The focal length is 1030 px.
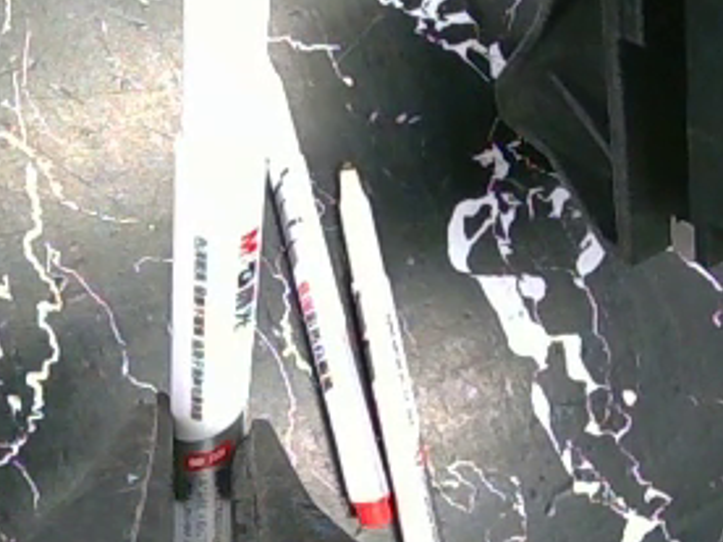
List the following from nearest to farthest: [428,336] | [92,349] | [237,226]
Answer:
[237,226] → [92,349] → [428,336]

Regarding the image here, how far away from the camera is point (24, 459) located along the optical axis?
0.254 meters

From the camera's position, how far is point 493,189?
0.953ft

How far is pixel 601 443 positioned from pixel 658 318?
0.039 metres

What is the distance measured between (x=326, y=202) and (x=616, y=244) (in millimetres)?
80

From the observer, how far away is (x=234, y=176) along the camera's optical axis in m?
0.107

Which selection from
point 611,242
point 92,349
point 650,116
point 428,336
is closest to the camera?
point 650,116

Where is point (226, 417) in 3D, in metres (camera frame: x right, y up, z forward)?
(-0.017, -0.019, 0.129)

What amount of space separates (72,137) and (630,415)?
0.173 metres

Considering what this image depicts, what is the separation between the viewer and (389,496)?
0.276 metres

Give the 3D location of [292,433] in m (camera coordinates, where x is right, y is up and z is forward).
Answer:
(-0.019, -0.043, 0.274)

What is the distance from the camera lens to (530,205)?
29.4 cm

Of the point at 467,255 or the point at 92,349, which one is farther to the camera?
the point at 467,255

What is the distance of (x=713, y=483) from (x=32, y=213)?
20.7 centimetres

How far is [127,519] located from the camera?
3.89 inches

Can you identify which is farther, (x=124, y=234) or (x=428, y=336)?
(x=428, y=336)

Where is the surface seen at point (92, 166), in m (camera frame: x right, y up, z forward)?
(-0.069, 0.027, 0.259)

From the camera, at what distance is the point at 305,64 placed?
10.83 inches

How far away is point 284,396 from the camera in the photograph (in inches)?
10.75

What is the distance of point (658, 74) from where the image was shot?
0.201 metres

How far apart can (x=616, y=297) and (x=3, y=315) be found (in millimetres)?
169

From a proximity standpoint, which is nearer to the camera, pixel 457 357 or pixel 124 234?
pixel 124 234
